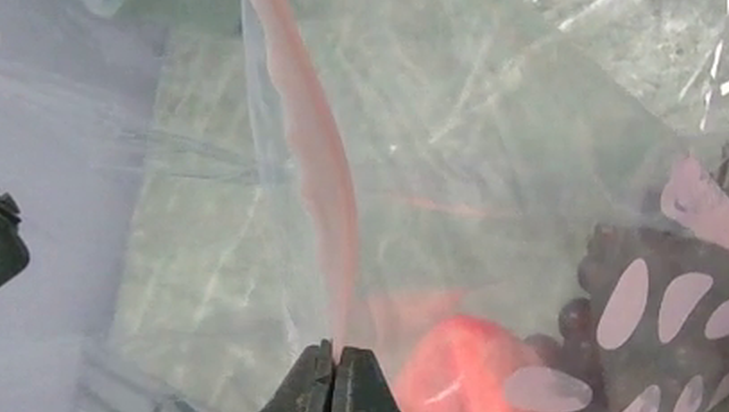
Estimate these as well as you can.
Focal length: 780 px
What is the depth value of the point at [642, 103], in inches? 15.1
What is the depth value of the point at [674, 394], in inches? 12.4
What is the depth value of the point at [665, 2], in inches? 15.1
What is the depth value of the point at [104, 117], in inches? 28.1
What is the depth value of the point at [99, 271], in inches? 28.6
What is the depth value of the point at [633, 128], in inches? 15.0
